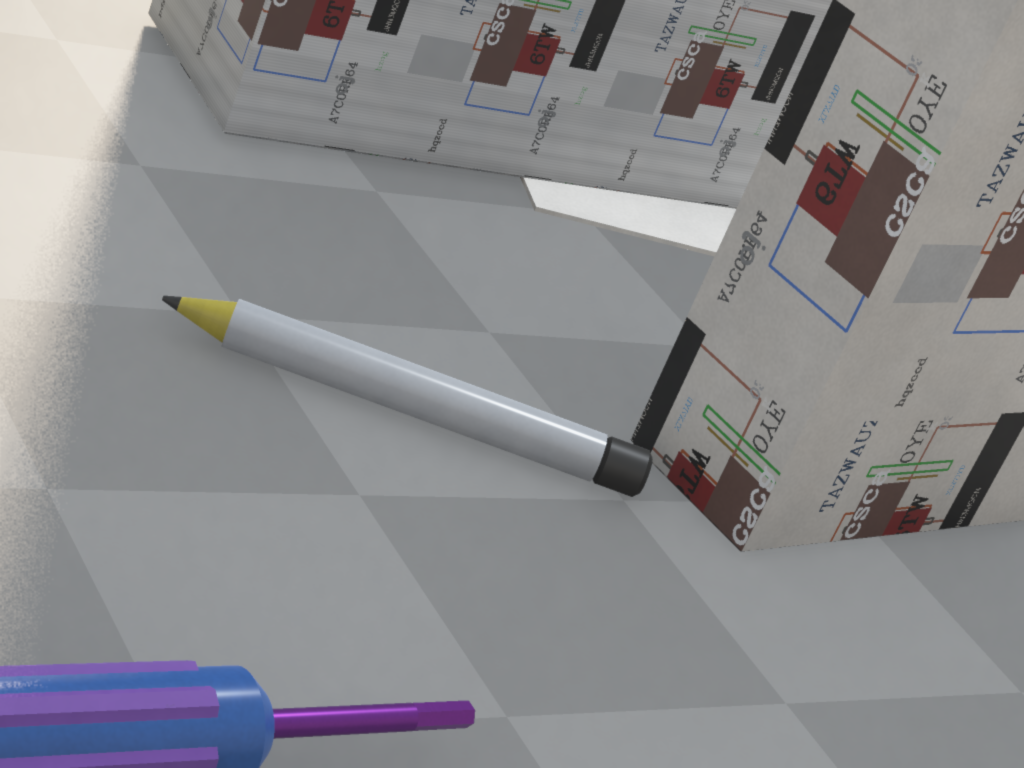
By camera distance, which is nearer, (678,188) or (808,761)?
(808,761)

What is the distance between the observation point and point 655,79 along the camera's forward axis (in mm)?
527

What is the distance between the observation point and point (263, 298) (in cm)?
43.1

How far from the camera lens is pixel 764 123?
1.799 ft

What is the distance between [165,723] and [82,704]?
0.039 ft

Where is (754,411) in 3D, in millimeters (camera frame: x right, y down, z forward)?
(44, 5, 409)

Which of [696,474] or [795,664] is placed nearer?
[795,664]

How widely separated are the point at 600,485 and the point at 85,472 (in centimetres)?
10.2

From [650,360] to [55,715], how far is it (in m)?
0.214

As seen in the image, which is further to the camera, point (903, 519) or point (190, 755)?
point (903, 519)

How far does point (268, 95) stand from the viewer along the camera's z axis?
486 mm

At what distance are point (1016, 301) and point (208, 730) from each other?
0.192 meters

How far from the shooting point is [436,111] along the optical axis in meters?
0.506

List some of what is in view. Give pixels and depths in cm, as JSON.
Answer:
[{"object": "pen", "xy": [420, 392], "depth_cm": 40.7}]

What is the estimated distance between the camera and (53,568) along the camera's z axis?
0.334 m

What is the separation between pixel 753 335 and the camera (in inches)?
16.11

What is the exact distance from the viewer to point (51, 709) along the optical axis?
28.0 centimetres

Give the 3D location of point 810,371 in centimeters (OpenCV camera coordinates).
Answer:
(5.3, -0.2, 39.9)
